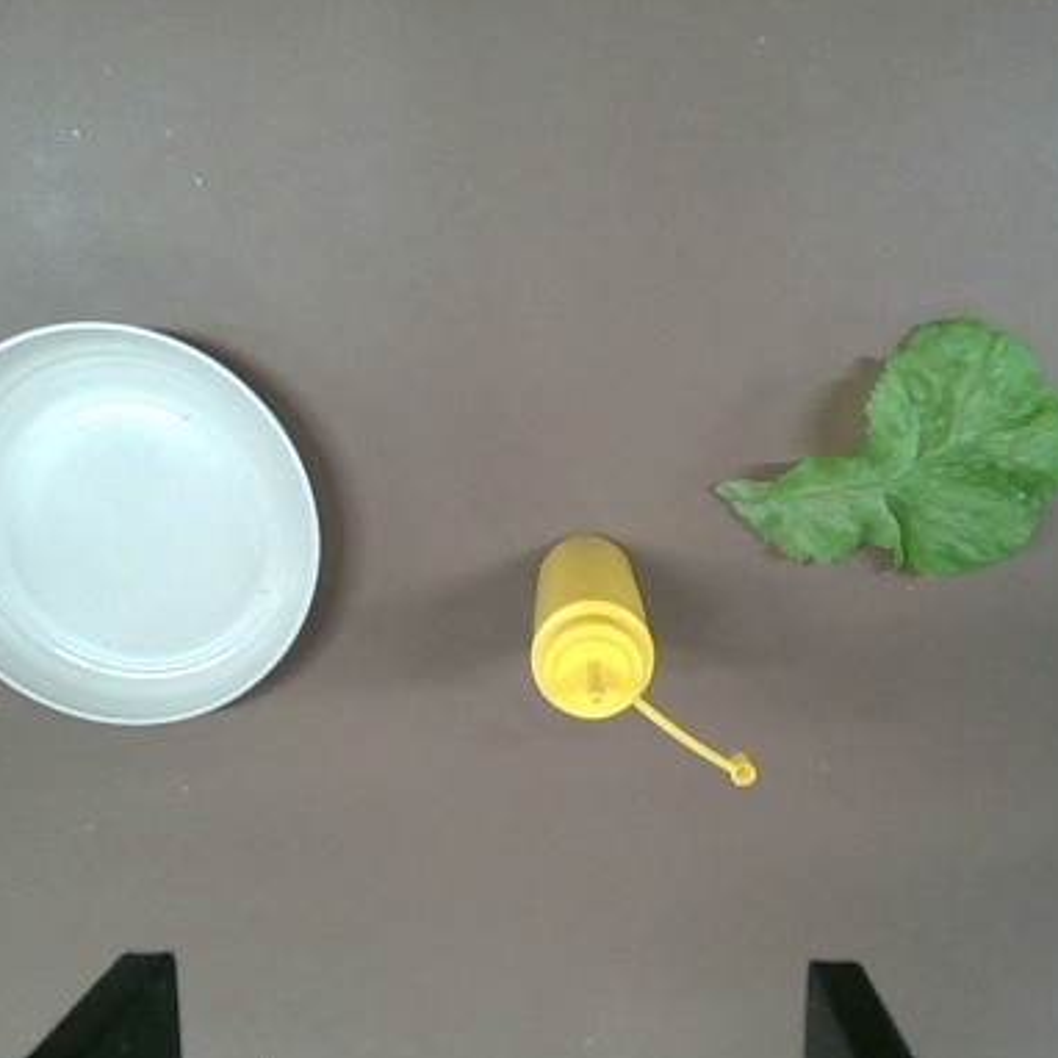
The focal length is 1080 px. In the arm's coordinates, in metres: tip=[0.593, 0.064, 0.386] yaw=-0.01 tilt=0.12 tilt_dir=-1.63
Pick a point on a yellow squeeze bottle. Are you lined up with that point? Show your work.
Yellow squeeze bottle: pixel (594, 657)
Where the gripper would land: (546, 534)
Gap right in the picture ~ 0.020 m
Gap up in the picture ~ -0.020 m
Picture right, in the arm's axes = (cos(yaw), sin(yaw)) = (cos(-0.01), sin(-0.01)) = (1.000, -0.010)
Picture up, in the arm's axes = (-sin(yaw), cos(yaw)) = (0.010, 1.000)
Move = gap right * picture right + gap up * picture up = 0.020 * (1.000, -0.010) + (-0.020) * (0.010, 1.000) = (0.020, -0.020) m
Target = tip + move = (0.593, 0.064) + (0.020, -0.020) = (0.613, 0.044) m
Distance to move = sqrt(0.020**2 + (-0.020)**2) = 0.028 m
Lined up (within 0.02 m)? 0.028 >= 0.02, so no
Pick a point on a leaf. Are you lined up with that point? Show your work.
Leaf: pixel (967, 452)
Where the gripper would land: (546, 534)
Gap right in the picture ~ 0.206 m
Gap up in the picture ~ 0.040 m
Picture right, in the arm's axes = (cos(yaw), sin(yaw)) = (cos(-0.01), sin(-0.01)) = (1.000, -0.010)
Picture up, in the arm's axes = (-sin(yaw), cos(yaw)) = (0.010, 1.000)
Move = gap right * picture right + gap up * picture up = 0.206 * (1.000, -0.010) + 0.040 * (0.010, 1.000) = (0.206, 0.038) m
Target = tip + move = (0.593, 0.064) + (0.206, 0.038) = (0.799, 0.102) m
Distance to move = sqrt(0.206**2 + 0.038**2) = 0.209 m
Lined up (within 0.02 m)? 0.209 >= 0.02, so no
